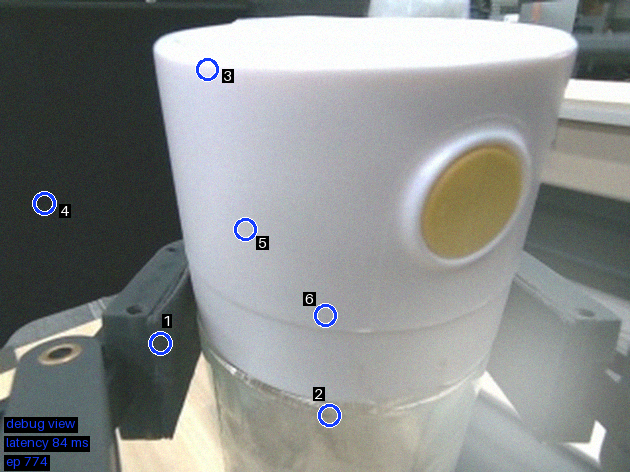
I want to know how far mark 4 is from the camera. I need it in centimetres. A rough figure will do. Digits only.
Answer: 126
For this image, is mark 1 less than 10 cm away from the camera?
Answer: Yes
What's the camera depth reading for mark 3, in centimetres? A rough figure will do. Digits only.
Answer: 5
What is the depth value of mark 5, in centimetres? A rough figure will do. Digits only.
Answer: 6
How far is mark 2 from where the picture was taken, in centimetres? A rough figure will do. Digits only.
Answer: 7
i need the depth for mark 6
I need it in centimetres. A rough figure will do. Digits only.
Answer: 6
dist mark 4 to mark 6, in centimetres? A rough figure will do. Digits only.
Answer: 146
